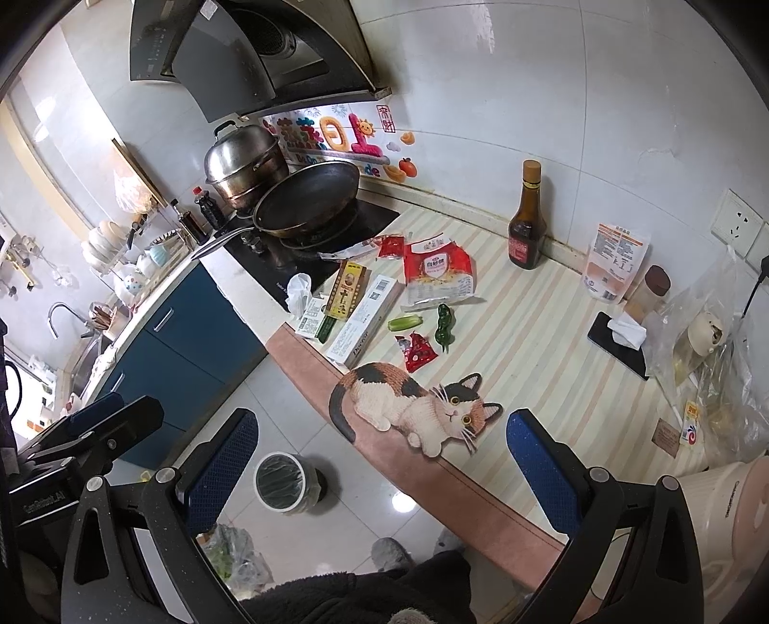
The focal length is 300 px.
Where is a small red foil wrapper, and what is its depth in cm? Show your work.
Location: (417, 352)
Edge pixels: (411, 333), (423, 365)
Size in pixels = √((423 - 411)² + (365 - 333)²) = 34 px
Actual size ≈ 6.4 cm
Distance = focal length · actual size / size in pixels = 300 · 6.4 / 34 = 56.5 cm
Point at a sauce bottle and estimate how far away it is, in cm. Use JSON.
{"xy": [527, 228], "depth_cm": 51.0}
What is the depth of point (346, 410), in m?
0.531
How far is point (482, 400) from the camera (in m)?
0.474
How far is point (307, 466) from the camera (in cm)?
104.9
